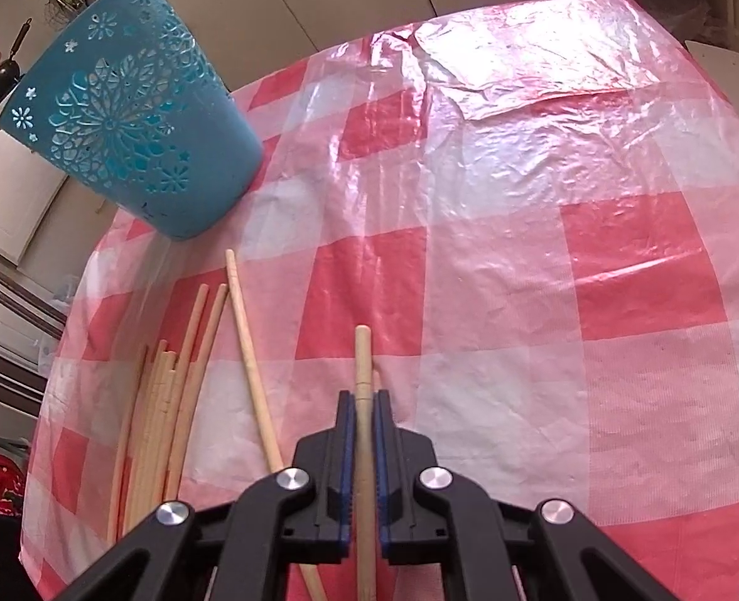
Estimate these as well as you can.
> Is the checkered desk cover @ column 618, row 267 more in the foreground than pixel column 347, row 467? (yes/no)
No
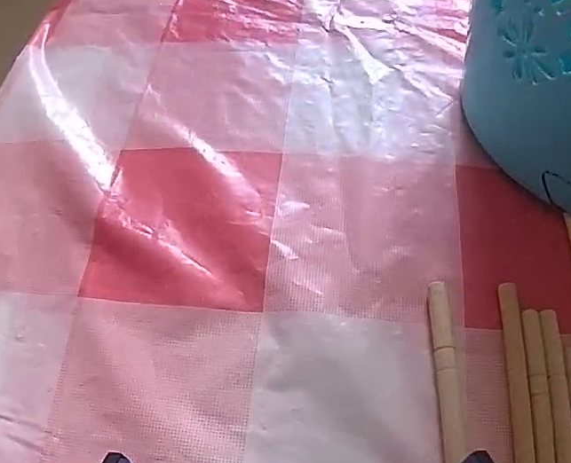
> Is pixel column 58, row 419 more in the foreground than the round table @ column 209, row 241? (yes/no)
Yes
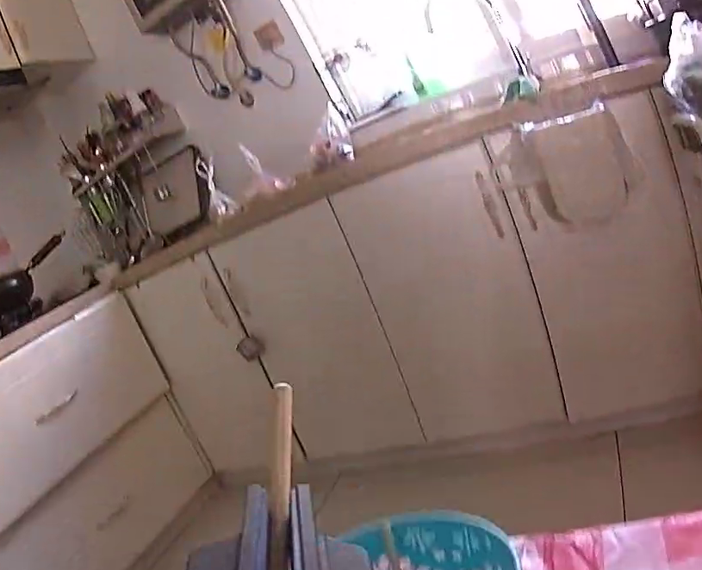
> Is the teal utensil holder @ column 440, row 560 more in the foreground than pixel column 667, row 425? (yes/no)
Yes
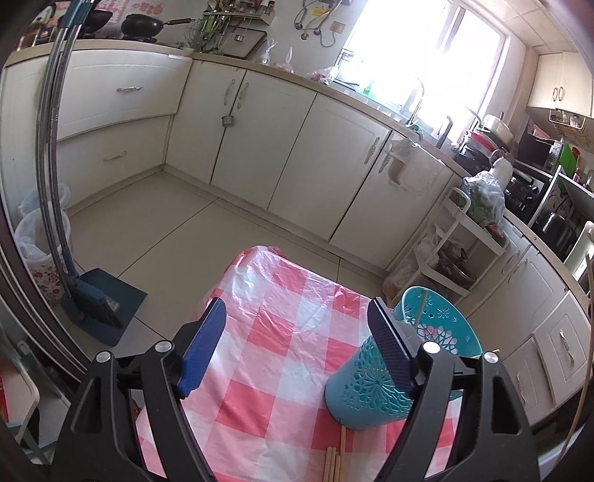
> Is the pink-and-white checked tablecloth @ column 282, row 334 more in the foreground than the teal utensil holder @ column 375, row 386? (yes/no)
No
